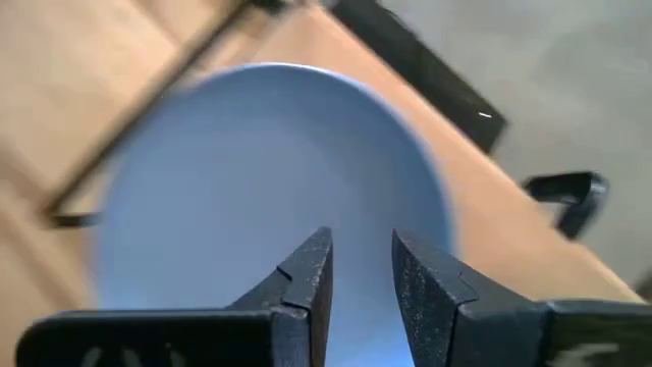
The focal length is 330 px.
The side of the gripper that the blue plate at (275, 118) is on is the left.
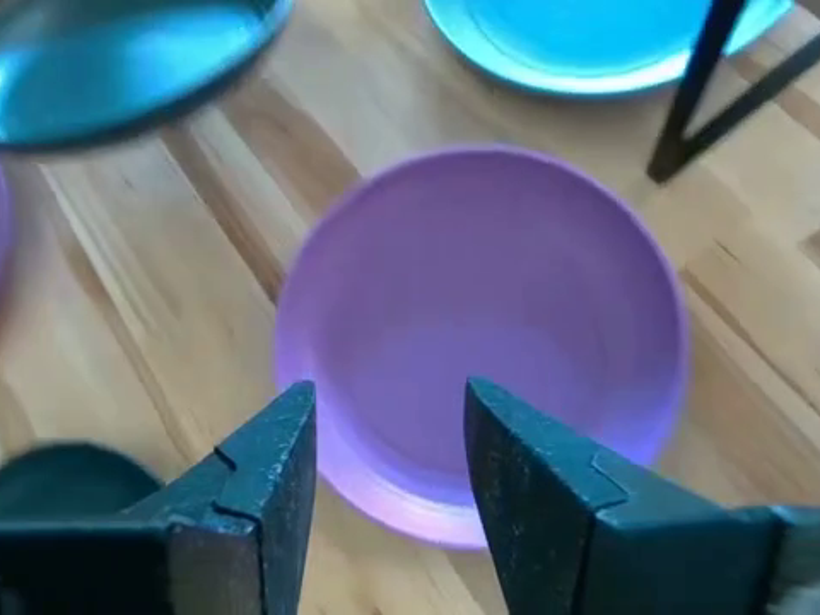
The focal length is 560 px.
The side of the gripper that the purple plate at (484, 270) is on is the right.
